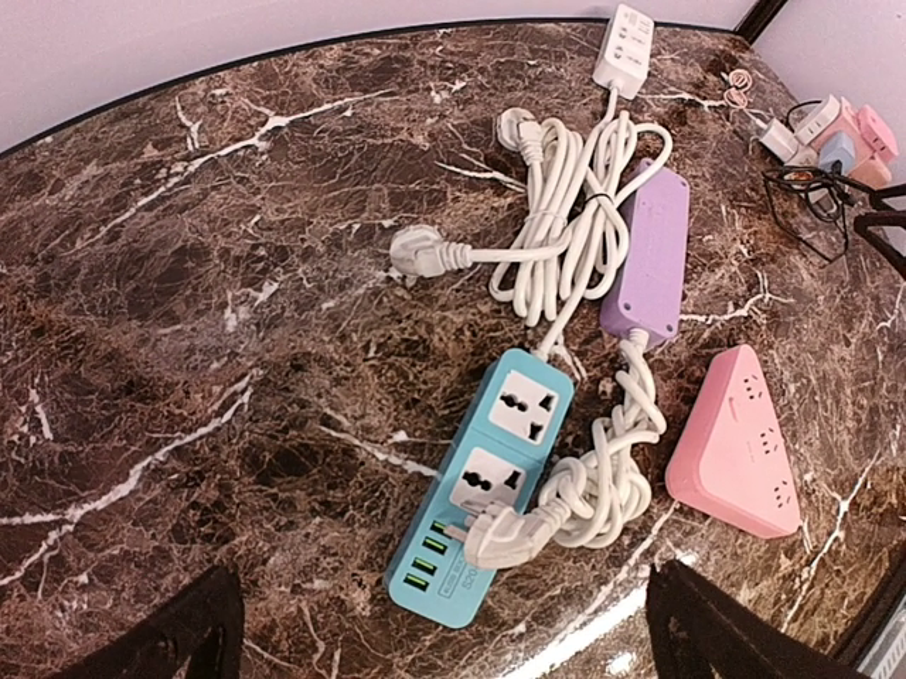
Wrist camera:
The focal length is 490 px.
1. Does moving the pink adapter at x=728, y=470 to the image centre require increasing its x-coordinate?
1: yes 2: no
2: no
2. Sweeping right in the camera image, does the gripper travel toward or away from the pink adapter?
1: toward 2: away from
1: toward
